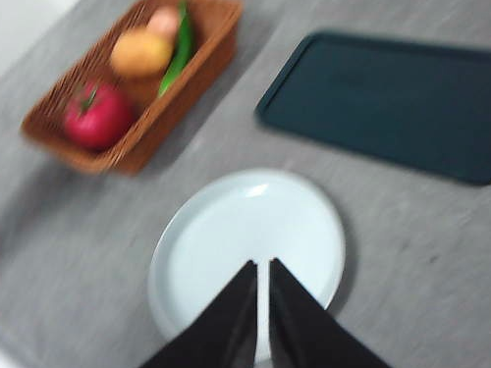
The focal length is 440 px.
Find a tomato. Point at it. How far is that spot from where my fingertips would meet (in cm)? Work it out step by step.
Where the fingertips would meet: at (264, 273), depth ≈ 12.3 cm
Tomato: at (99, 115), depth ≈ 50.9 cm
Ahead = object depth - fingertip depth = 50.9 - 12.3 = 38.6 cm
Right of the fingertips ≈ -18.6 cm
Down from the fingertips ≈ -9.0 cm
Total distance = √(ahead² + right² + down²) = √(38.6² + (-18.6)² + (-9.0)²) = 43.8 cm
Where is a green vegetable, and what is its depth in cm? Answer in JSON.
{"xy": [180, 51], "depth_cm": 58.7}
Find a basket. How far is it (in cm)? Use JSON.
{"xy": [215, 14], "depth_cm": 59.5}
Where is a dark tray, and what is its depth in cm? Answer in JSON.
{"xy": [442, 110], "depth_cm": 43.9}
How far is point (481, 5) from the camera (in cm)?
50.5
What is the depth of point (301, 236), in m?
0.413
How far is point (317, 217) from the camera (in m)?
0.416
